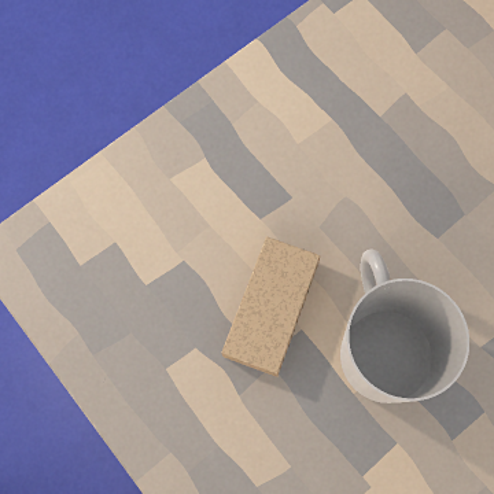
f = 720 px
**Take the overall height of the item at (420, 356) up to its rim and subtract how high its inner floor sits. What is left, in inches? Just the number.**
3

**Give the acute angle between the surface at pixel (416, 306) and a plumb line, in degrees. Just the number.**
3

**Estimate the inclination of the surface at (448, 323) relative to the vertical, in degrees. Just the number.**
2

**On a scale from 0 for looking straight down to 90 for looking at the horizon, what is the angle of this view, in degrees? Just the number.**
16

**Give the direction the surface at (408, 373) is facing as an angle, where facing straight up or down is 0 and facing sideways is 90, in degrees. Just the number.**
0

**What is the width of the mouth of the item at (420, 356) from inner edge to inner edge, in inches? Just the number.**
3

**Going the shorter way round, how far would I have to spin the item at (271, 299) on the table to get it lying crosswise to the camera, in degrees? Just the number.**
69

